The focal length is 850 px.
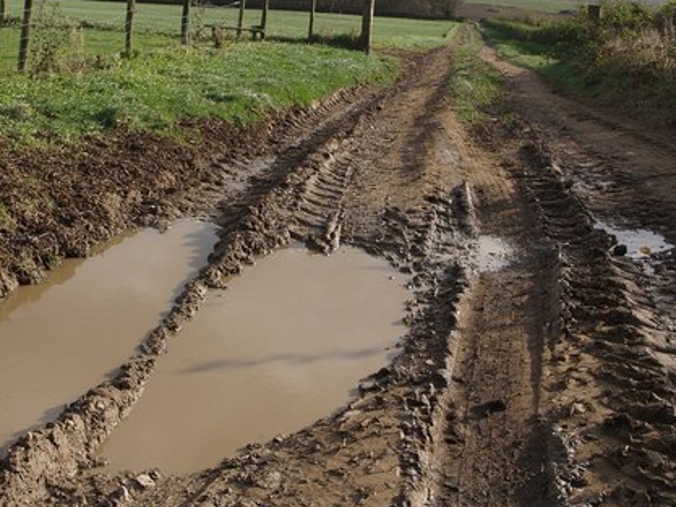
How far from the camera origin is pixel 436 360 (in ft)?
20.0

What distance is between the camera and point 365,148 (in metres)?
13.3

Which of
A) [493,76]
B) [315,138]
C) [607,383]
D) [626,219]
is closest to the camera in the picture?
[607,383]

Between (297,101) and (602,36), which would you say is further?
(602,36)

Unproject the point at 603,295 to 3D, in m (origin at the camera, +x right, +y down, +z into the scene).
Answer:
(2.21, 0.35, 7.24)

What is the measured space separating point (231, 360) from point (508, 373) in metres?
1.96

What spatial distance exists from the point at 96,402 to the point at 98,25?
80.3 ft

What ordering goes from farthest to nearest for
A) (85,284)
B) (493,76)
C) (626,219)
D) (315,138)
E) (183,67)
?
(493,76) → (183,67) → (315,138) → (626,219) → (85,284)

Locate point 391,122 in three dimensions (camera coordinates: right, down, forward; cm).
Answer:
(100, -246, 1588)

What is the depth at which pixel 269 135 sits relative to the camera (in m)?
13.8

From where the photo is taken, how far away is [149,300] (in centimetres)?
721

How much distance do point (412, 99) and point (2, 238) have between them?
12805 mm

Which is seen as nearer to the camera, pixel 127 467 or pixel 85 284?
pixel 127 467

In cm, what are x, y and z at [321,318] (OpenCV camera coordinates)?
(-14, 54, 708)

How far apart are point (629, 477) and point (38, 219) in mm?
5892

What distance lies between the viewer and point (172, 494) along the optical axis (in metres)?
4.51

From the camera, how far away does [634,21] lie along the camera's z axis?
25938 millimetres

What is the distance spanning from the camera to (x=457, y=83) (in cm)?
2165

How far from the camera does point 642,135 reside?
579 inches

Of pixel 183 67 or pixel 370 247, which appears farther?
pixel 183 67

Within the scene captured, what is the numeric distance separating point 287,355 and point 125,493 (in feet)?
6.85

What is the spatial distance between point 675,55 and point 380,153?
26.7 ft

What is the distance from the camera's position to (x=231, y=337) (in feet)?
21.5
